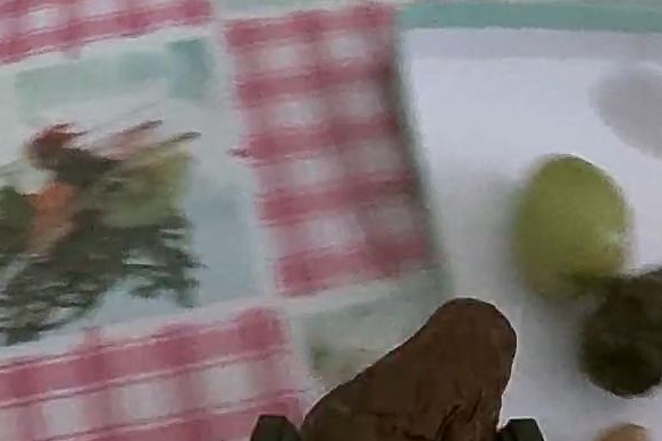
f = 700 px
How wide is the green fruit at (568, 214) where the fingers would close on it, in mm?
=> Probably around 38 mm.
